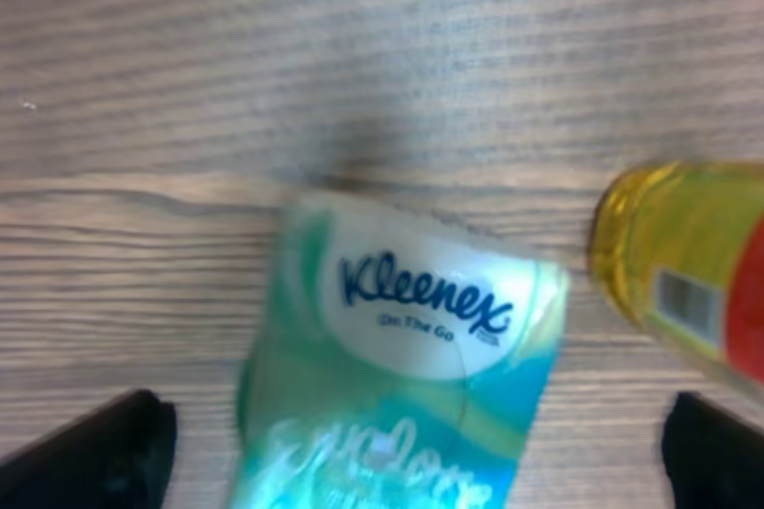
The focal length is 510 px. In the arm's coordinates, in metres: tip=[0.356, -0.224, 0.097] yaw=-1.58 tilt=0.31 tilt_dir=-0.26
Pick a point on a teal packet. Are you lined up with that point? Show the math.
Teal packet: at (404, 355)
Where the gripper would land: (395, 420)
Error right in the picture ≈ 0.001 m
Error up in the picture ≈ 0.016 m
Picture right, in the arm's axes = (cos(yaw), sin(yaw)) = (cos(-1.58), sin(-1.58)) = (-0.009, -1.000)
Picture up, in the arm's axes = (-sin(yaw), cos(yaw)) = (1.000, -0.009)
Move = error right * picture right + error up * picture up = 0.001 * (-0.009, -1.000) + 0.016 * (1.000, -0.009) = (0.016, -0.001) m
Target = tip + move = (0.356, -0.224) + (0.016, -0.001) = (0.372, -0.225) m
Length of the move = sqrt(0.016^2 + (-0.001)^2) = 0.016 m
Lined up (within 0.02 m)? 0.016 < 0.02, so yes
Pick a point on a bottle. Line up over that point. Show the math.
Bottle: at (747, 261)
Where the gripper would land: (395, 420)
Error right in the picture ≈ 0.088 m
Error up in the picture ≈ 0.025 m
Picture right, in the arm's axes = (cos(yaw), sin(yaw)) = (cos(-1.58), sin(-1.58)) = (-0.009, -1.000)
Picture up, in the arm's axes = (-sin(yaw), cos(yaw)) = (1.000, -0.009)
Move = error right * picture right + error up * picture up = 0.088 * (-0.009, -1.000) + 0.025 * (1.000, -0.009) = (0.024, -0.088) m
Target = tip + move = (0.356, -0.224) + (0.024, -0.088) = (0.380, -0.312) m
Length of the move = sqrt(0.024^2 + (-0.088)^2) = 0.091 m
Already lined up (within 0.02 m)? 0.091 >= 0.02, so no
